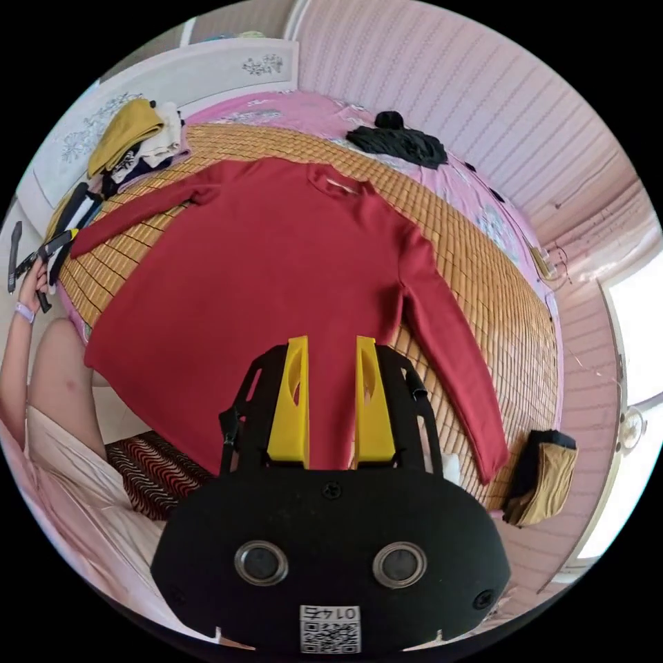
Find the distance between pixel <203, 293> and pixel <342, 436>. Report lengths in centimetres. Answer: Close to 31.0 centimetres.
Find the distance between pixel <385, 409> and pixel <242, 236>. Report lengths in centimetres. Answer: Close to 36.2 centimetres.
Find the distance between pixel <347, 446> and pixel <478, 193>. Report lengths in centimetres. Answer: Close to 132.0 centimetres.
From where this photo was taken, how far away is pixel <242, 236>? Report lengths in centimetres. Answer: Around 30.2 centimetres.
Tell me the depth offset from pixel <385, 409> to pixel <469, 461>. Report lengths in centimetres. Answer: My estimate is 24.0 centimetres.
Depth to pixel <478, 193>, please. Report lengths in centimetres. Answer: About 70.3 centimetres from the camera.
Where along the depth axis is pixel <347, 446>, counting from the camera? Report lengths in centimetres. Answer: Maybe 26.0 centimetres.
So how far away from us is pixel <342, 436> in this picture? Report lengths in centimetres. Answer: I'd estimate 26.5 centimetres.
